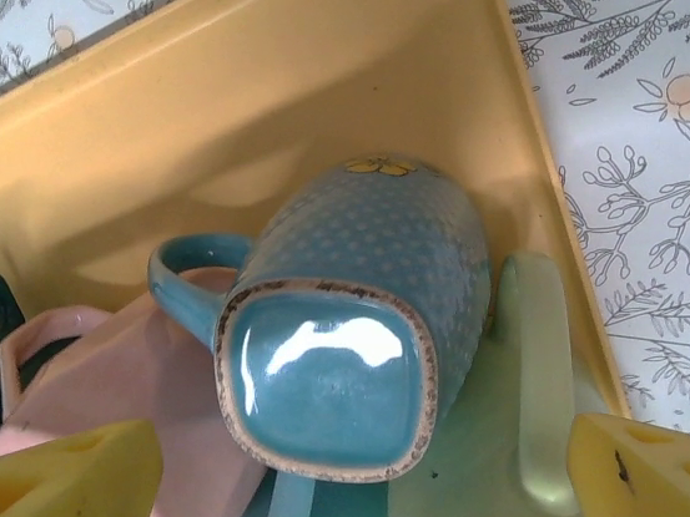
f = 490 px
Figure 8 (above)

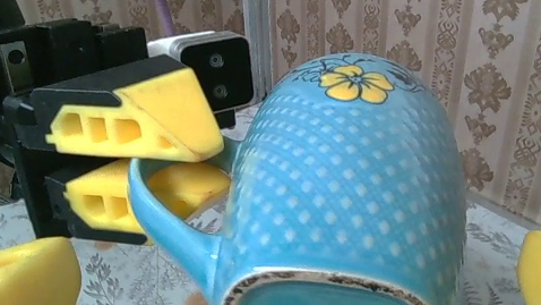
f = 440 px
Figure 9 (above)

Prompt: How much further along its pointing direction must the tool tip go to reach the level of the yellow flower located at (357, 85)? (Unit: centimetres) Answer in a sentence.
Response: In the pointing direction, the distance still to close between the jaws and the yellow flower located at (357, 85) is 5.4 centimeters.

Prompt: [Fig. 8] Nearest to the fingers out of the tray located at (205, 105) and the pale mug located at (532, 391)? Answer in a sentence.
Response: In the comparison of the tray located at (205, 105) and the pale mug located at (532, 391), the gripper's nearest is the pale mug.

